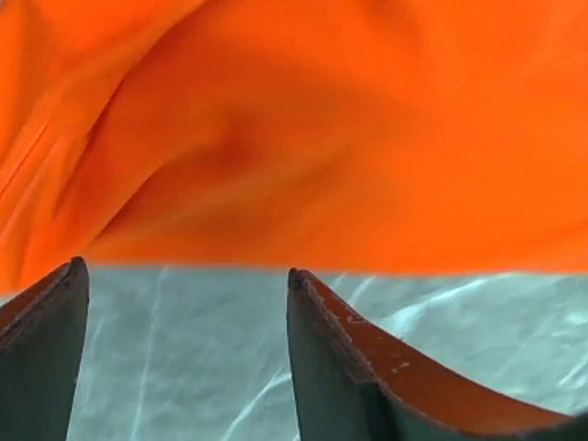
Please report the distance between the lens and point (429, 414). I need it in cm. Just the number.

7.0

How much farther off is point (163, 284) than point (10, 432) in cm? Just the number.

16.1

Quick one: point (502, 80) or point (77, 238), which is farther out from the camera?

point (502, 80)

